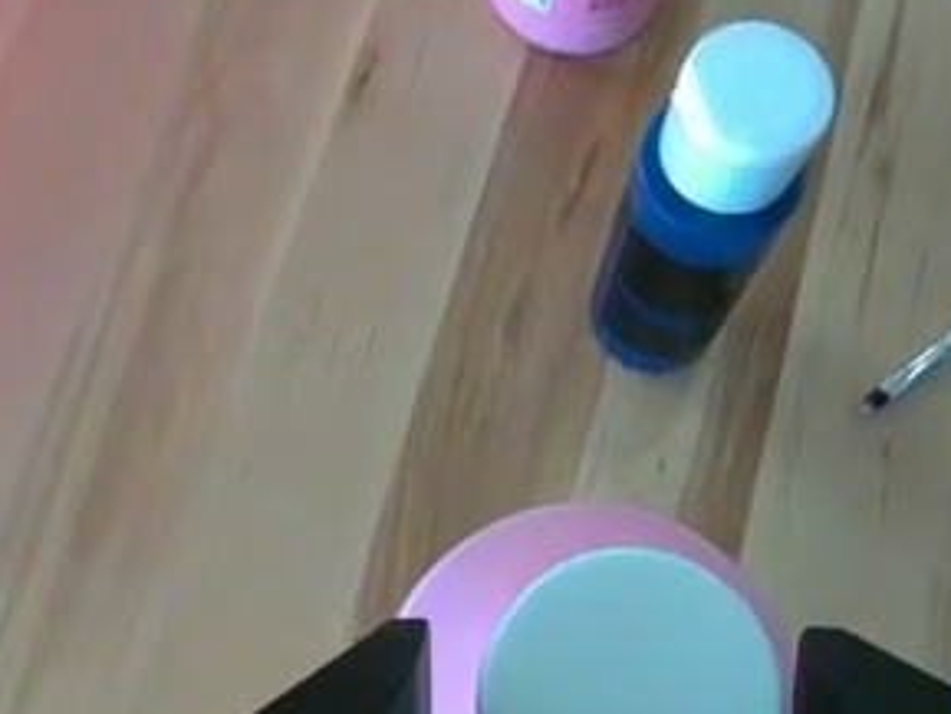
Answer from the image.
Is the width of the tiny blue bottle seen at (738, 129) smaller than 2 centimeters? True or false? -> False.
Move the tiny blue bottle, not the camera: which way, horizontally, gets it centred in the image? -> Left.
